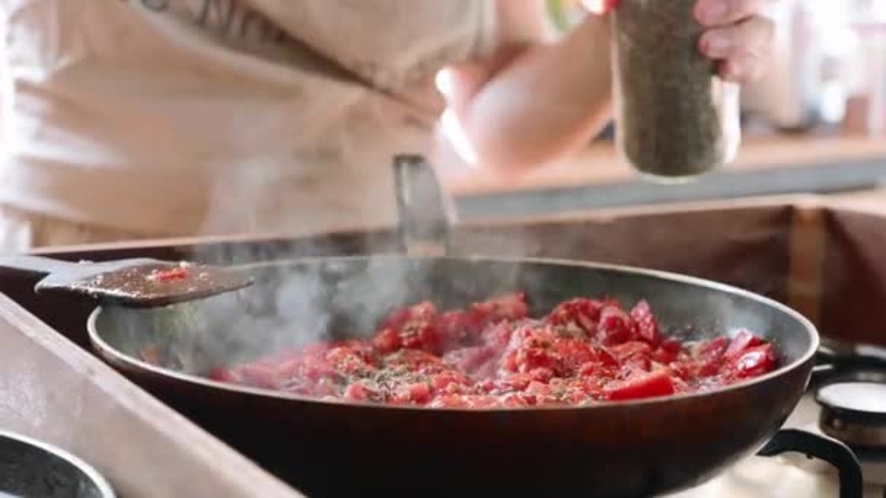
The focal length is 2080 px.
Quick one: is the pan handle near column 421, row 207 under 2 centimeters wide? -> nope
